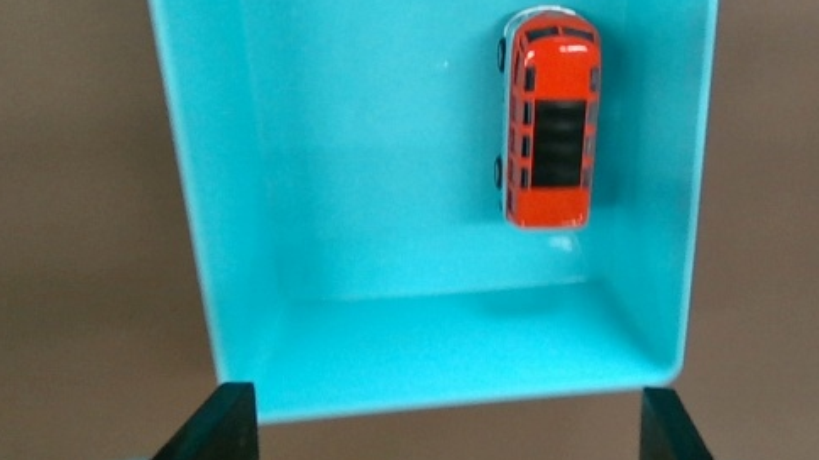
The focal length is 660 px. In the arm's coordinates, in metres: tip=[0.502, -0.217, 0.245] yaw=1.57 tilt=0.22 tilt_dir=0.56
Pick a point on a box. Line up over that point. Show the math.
Box: at (440, 345)
Spot straight below the gripper: (427, 139)
Gap right in the picture ≈ 0.002 m
Gap up in the picture ≈ -0.113 m
Picture right, in the arm's axes = (cos(yaw), sin(yaw)) = (cos(1.57), sin(1.57)) = (0.001, 1.000)
Picture up, in the arm's axes = (-sin(yaw), cos(yaw)) = (-1.000, 0.001)
Move = gap right × picture right + gap up × picture up = 0.002 × (0.001, 1.000) + (-0.113) × (-1.000, 0.001) = (0.113, 0.002) m
Target = tip + move = (0.502, -0.217) + (0.113, 0.002) = (0.615, -0.215) m
Distance to move = √(0.113² + 0.002²) = 0.113 m
Lined up before the move (within 0.02 m)? 0.113 ≥ 0.02, so no
